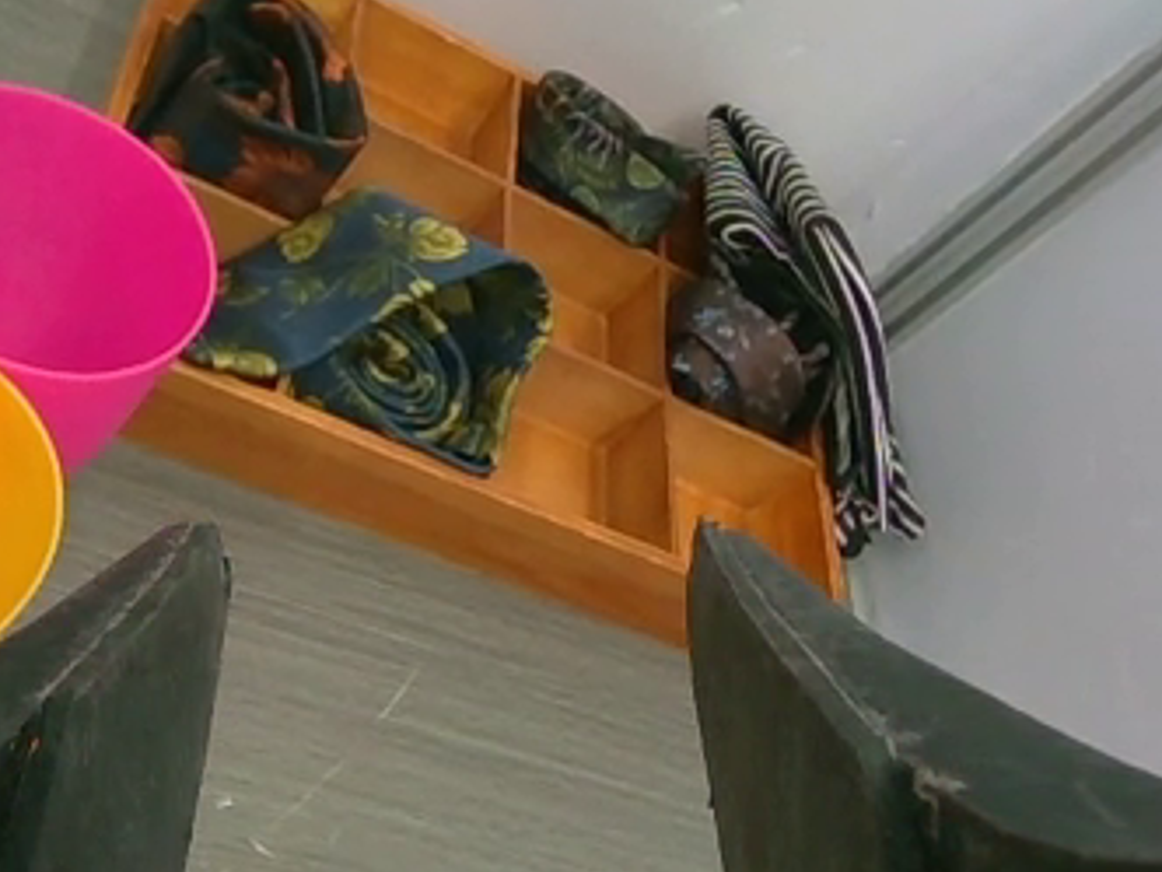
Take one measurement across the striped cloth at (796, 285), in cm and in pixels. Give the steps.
Actual span ≈ 23.7 cm
Opposite edges: (718, 110), (909, 535)
Apparent span = √((909 − 718)² + (535 − 110)²) = 466 px
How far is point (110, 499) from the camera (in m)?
0.47
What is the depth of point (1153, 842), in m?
0.06
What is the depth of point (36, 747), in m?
0.09
